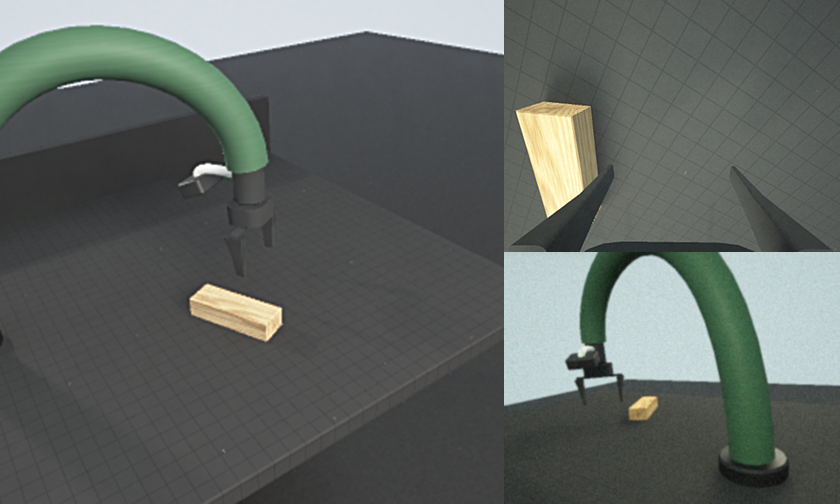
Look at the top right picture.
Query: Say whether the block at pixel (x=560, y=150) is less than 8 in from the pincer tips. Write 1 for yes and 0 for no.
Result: 1
